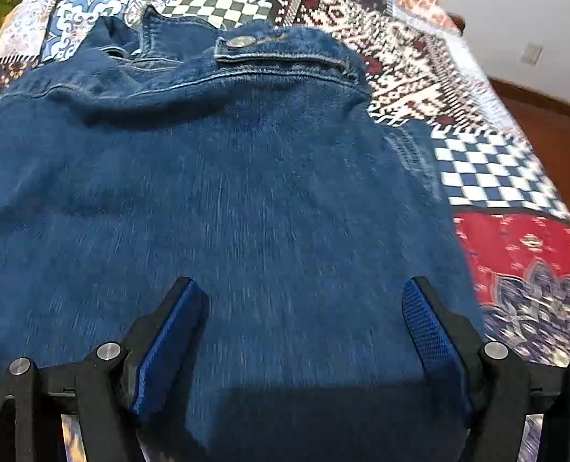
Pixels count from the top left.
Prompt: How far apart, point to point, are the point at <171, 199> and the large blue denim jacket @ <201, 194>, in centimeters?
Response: About 1.4 cm apart.

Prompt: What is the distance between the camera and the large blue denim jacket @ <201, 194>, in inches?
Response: Around 5.7 in.

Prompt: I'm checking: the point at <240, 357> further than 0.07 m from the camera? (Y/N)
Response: Y

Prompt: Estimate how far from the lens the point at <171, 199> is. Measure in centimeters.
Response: Roughly 14.2 cm from the viewpoint.

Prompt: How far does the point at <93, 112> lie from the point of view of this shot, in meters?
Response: Estimated at 0.155 m.

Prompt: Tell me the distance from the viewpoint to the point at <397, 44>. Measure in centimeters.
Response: It's about 32.8 cm away.

